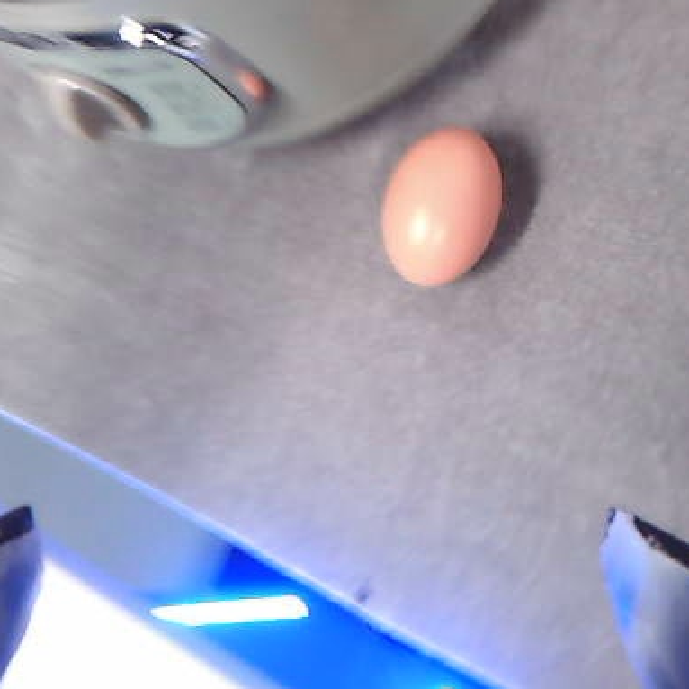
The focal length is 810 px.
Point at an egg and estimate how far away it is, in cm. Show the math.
Position in the image: (445, 189)
Edge pixels: (442, 130), (442, 283)
Size in the image = 283 − 130 = 153 px
True size ≈ 5.5 cm
Depth = focal length × true size / size in the image = 810 × 5.5 / 153 = 29.1 cm
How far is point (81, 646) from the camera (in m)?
0.36
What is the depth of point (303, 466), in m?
0.33
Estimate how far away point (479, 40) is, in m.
0.33
